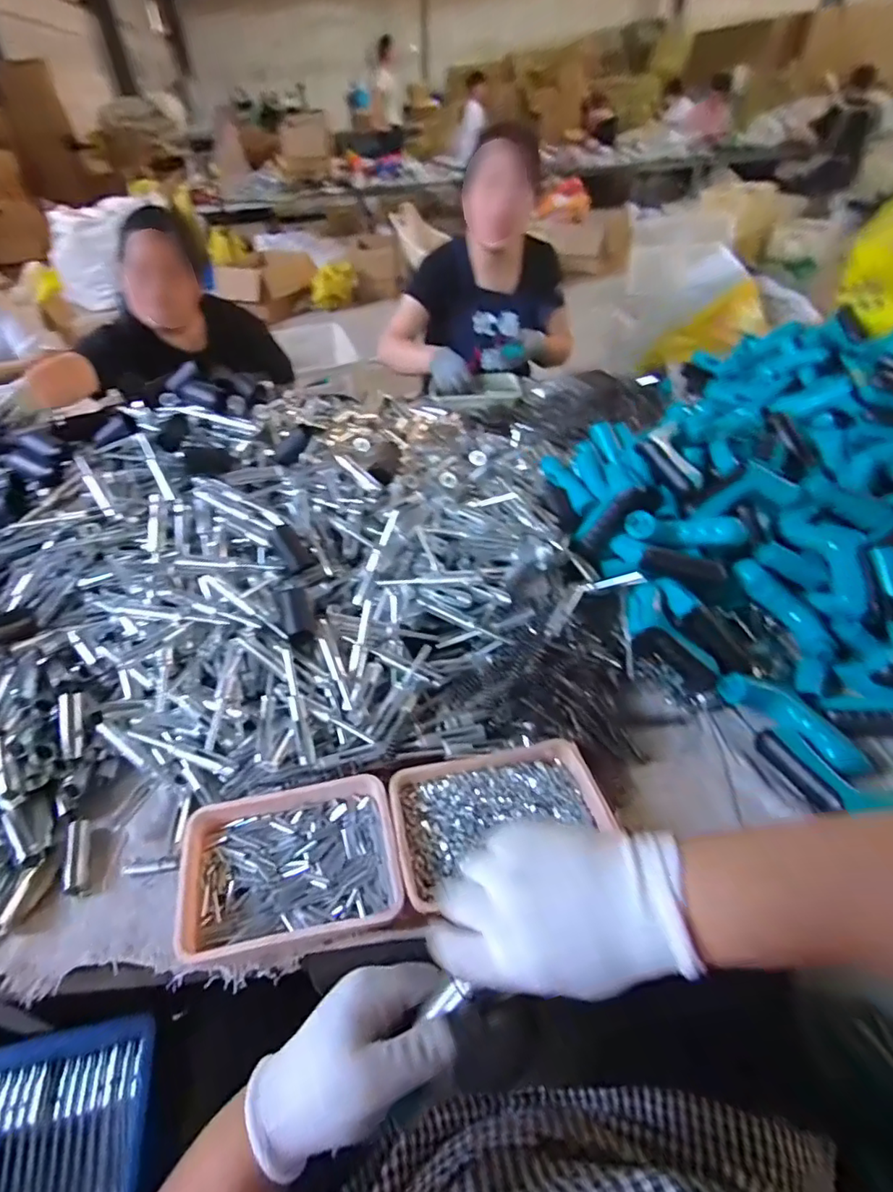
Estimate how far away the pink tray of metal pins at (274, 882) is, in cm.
52.3
